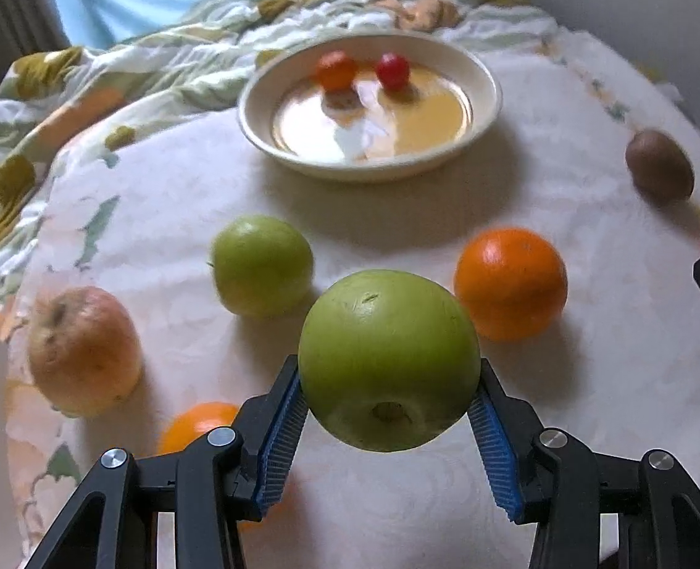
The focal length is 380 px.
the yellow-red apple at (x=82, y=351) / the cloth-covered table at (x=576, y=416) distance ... 243 mm
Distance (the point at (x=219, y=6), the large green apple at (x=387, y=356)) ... 1234 mm
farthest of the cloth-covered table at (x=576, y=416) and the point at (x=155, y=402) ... The point at (x=155, y=402)
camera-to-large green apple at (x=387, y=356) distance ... 87 mm
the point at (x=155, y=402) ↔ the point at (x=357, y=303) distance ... 161 mm
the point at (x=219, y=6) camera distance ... 877 mm
